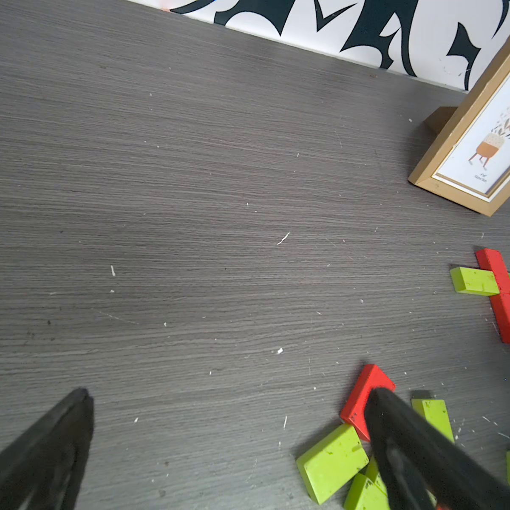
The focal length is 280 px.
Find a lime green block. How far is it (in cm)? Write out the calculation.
Position in the image: (329, 464)
Edge pixels: (305, 484), (360, 441)
Size in pixels = √((360 - 305)² + (484 - 441)²) = 70 px
True size ≈ 6.1 cm
Distance from the camera = focal length · true size / size in pixels = 280 · 6.1 / 70 = 24.4 cm
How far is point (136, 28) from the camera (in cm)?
40.1
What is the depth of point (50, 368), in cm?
22.6
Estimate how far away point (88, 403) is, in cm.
9.5
